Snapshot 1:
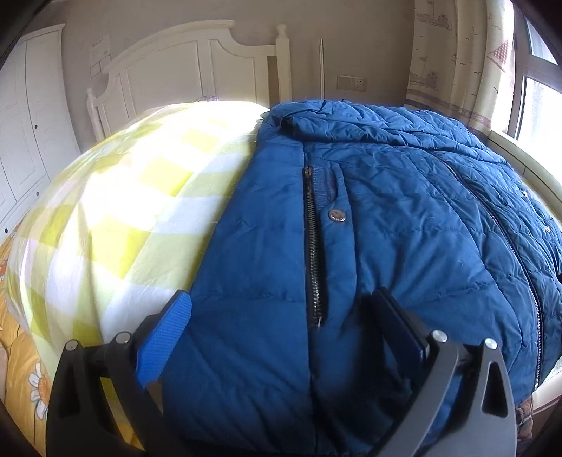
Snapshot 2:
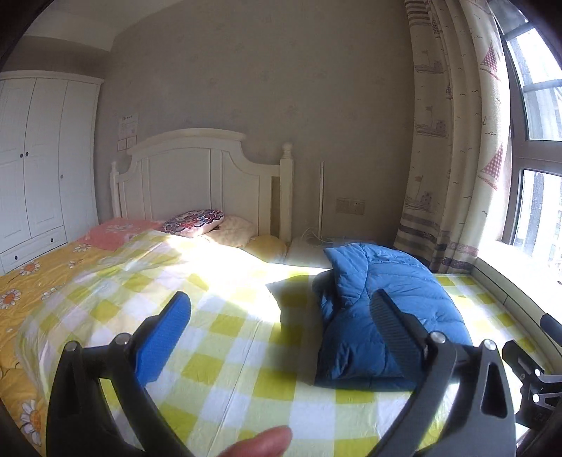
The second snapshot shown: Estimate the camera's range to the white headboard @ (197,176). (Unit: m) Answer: Depth: 1.296 metres.
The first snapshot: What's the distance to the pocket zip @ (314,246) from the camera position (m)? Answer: 0.133 metres from the camera.
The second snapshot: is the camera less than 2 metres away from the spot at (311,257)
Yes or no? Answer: yes
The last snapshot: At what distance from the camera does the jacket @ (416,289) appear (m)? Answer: It's 0.304 metres away.
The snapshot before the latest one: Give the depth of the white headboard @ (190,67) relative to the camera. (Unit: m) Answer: It's roughly 0.910 metres from the lens.
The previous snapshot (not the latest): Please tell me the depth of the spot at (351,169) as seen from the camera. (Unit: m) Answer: About 0.204 metres from the camera.
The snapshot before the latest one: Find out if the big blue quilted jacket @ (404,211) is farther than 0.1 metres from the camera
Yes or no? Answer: yes
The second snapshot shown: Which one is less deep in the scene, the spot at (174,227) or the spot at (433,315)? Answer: The spot at (433,315) is nearer the lens.
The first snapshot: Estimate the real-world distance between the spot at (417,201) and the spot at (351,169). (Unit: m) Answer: Roughly 0.077 metres.
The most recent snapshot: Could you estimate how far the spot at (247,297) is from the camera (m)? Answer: Around 0.477 metres.
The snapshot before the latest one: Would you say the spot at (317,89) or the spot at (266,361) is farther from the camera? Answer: the spot at (317,89)
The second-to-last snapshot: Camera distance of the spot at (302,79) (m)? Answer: 0.991 metres, roughly.
